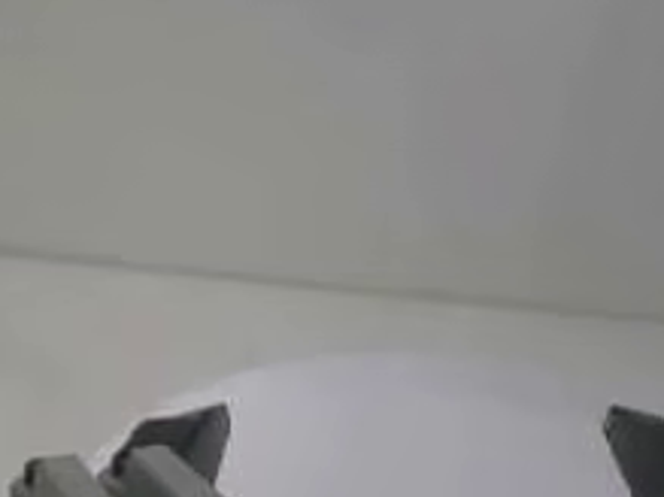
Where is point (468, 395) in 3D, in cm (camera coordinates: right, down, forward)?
(7.0, 7.5, 51.0)

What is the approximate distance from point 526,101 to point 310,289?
0.613 feet

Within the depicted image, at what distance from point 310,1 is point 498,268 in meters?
0.211

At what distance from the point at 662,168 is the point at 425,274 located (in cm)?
16.7

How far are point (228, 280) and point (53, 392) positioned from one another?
0.181 metres

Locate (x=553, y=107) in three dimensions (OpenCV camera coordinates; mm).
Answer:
(140, -89, 616)

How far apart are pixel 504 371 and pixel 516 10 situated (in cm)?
21.9

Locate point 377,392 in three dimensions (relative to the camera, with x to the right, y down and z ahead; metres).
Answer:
(0.023, 0.071, 0.502)

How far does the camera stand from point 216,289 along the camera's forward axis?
0.653 m

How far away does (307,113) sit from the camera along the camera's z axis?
24.85 inches

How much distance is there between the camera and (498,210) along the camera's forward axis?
64.1 cm

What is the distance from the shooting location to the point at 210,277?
2.195 feet

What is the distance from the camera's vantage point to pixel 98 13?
0.624 meters

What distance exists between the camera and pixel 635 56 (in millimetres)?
600

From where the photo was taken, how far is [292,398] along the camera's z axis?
490 millimetres

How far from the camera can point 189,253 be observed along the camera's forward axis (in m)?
0.670

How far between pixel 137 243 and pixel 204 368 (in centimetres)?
15.1

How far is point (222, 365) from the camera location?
551mm
